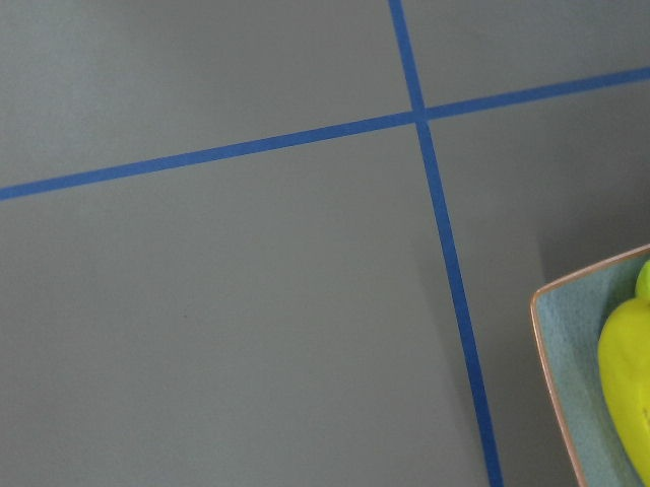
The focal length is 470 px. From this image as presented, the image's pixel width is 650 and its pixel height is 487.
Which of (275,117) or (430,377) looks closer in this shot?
(430,377)

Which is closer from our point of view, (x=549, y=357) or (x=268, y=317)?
(x=549, y=357)

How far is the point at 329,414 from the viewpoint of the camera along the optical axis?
0.354m

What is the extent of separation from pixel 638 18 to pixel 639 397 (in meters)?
0.297

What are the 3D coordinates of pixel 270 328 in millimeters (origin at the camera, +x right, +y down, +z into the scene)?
(-42, 64, 362)

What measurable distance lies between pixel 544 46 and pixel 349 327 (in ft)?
0.897

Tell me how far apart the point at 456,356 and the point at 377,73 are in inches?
9.09

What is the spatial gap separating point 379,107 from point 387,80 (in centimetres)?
2.3

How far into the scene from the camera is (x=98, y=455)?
0.357 m

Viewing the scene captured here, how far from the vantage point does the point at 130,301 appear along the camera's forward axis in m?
0.368

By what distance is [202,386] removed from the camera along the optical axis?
0.359 m

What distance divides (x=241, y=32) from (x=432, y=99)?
0.542 ft

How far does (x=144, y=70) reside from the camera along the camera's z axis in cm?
38.6

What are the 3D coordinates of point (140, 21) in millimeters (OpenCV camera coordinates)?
(-153, -186, 391)

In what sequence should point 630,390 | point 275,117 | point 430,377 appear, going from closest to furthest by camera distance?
point 630,390 < point 430,377 < point 275,117

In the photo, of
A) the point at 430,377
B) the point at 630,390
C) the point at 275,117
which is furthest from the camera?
the point at 275,117

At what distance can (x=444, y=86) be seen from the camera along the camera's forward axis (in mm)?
377

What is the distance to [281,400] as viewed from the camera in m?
0.356

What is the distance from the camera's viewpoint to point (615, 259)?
0.992 feet

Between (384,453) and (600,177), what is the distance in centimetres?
26.9

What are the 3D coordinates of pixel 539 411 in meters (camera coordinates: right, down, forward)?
(0.159, 0.123, 0.348)

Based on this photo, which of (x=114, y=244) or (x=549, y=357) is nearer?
(x=549, y=357)

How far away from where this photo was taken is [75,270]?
0.372 metres
